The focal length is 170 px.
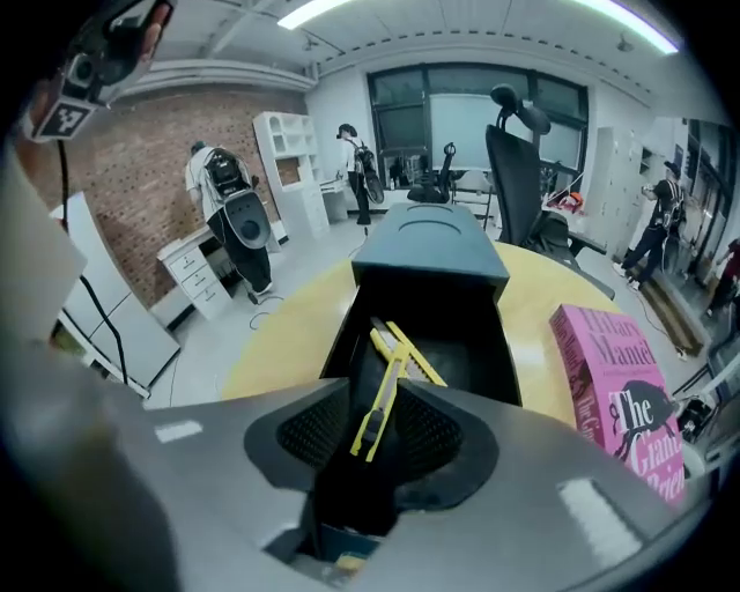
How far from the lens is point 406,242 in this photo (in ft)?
0.65

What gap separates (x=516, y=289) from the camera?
211 mm

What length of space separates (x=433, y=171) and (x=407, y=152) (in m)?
0.55

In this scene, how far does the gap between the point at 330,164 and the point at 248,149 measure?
4.793 ft

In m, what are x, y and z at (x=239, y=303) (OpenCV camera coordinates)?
(-1.329, 0.105, 1.491)

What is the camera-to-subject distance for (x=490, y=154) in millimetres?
397

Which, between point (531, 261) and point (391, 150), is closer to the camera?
point (531, 261)

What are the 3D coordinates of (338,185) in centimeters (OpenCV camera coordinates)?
(-51.2, -156.5, 228.1)

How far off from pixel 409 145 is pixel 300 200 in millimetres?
2025

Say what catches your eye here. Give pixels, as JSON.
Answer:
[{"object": "yellow utility knife", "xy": [394, 362]}, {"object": "pink book", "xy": [622, 387]}]

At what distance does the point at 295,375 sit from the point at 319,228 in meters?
2.70

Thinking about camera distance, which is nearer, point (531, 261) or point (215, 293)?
point (531, 261)

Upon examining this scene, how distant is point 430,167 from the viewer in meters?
2.42

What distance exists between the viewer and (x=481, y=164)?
2.13 meters

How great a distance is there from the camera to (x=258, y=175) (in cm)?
191.7

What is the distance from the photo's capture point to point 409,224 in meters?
0.24

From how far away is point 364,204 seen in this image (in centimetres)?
244.5

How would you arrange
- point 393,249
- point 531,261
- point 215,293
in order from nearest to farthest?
point 393,249
point 531,261
point 215,293
